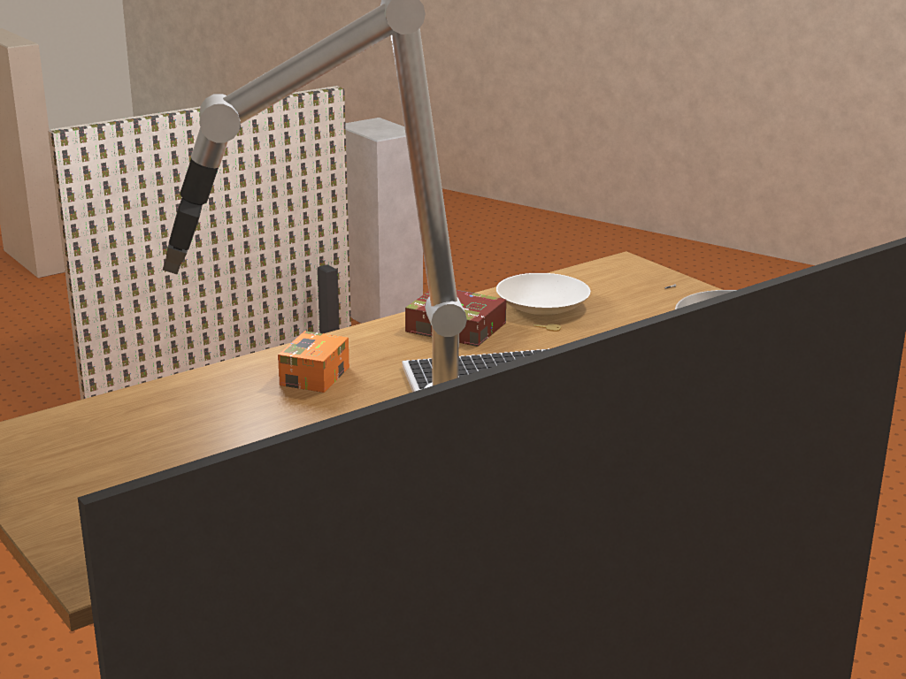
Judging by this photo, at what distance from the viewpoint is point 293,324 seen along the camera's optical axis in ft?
13.243

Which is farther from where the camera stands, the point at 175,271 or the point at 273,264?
the point at 273,264

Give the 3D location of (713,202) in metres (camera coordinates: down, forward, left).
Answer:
(-0.594, 5.610, -1.125)

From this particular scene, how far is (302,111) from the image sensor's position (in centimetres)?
380.5

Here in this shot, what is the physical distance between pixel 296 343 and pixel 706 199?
3677mm

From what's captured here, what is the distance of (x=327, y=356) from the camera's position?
7.277 ft

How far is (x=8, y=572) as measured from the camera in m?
3.342

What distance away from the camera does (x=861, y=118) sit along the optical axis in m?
5.130

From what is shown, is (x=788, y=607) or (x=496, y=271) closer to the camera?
(x=788, y=607)

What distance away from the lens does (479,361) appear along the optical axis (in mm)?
2306

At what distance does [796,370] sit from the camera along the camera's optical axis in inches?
85.91

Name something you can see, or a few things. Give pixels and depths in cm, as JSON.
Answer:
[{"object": "bowl", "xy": [543, 293], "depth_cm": 263.6}]

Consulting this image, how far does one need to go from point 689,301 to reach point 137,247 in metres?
1.751

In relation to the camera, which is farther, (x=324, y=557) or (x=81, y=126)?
(x=81, y=126)

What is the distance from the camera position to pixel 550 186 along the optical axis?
6054 millimetres

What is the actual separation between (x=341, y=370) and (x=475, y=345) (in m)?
0.269

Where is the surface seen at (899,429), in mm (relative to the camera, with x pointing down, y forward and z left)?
(283, 4095, -1406)

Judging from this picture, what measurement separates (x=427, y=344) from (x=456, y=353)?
0.975 ft
